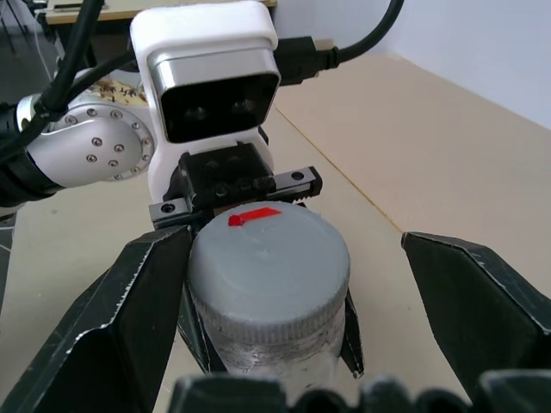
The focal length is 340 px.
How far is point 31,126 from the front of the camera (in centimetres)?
14.8

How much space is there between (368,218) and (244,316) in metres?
0.346

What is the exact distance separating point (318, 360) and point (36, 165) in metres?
0.192

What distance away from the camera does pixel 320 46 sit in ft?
0.459

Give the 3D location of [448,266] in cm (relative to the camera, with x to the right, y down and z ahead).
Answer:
(4.1, 1.4, 7.9)

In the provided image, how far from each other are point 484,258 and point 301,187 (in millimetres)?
97

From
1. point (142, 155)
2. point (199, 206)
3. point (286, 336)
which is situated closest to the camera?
point (286, 336)

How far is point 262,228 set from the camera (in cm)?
10.8

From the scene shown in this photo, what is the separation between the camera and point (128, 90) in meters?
0.196

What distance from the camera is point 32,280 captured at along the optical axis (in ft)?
1.088

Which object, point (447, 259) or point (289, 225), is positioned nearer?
point (447, 259)

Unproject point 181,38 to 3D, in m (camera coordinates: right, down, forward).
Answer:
(-0.027, -0.051, 0.102)

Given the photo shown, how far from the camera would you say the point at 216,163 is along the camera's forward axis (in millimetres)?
148

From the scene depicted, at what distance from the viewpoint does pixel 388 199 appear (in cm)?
43.4

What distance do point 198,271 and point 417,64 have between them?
0.788 metres

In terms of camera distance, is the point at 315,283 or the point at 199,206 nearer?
the point at 315,283

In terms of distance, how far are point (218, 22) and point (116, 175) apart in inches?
5.64

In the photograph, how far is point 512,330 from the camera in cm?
6.1

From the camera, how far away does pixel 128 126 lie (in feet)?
0.644

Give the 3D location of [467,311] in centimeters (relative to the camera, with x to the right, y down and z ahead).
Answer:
(4.2, 2.3, 7.2)

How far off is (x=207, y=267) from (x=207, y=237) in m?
0.012

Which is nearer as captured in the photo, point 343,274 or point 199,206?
point 343,274

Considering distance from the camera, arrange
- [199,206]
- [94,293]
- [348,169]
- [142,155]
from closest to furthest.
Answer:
[94,293], [199,206], [142,155], [348,169]
